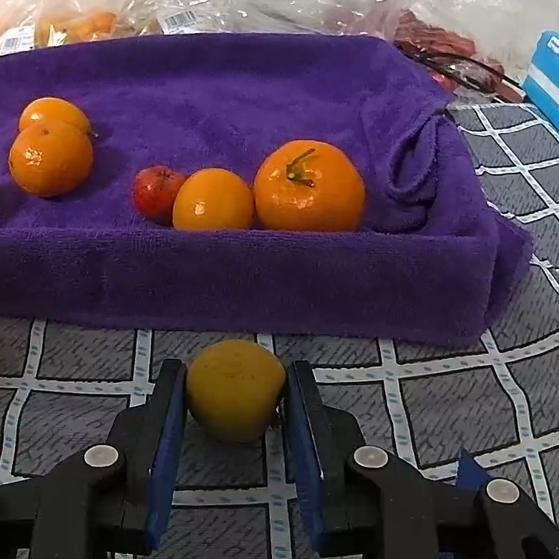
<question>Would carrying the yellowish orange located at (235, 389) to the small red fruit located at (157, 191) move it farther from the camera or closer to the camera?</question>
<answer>Farther.</answer>
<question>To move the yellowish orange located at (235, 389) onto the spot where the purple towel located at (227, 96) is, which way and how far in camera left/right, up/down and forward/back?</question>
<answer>Left 0.2 in, up 5.4 in, forward 6.5 in.</answer>
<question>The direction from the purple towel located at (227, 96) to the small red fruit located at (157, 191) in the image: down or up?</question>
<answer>Down.</answer>
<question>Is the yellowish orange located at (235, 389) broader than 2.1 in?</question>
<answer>No.</answer>
